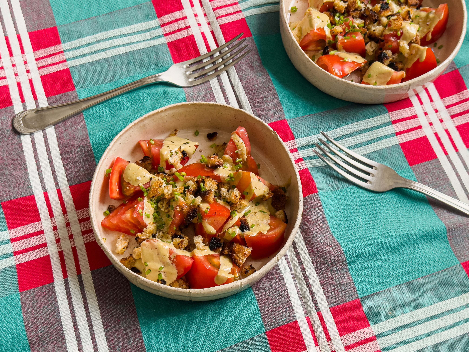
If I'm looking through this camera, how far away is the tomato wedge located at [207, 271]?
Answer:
Somewhere near 38.8 cm.
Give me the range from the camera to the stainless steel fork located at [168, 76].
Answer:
I'd estimate 48.6 cm.
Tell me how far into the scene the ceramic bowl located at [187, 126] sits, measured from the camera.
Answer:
Estimated at 45.6 cm.
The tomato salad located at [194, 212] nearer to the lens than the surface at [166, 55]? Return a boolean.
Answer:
True
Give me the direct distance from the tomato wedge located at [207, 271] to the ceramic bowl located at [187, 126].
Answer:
Just about 13.0 cm.
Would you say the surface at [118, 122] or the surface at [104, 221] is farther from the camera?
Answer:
The surface at [118, 122] sits farther back.
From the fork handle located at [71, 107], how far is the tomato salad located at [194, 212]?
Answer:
My estimate is 15.0 cm.
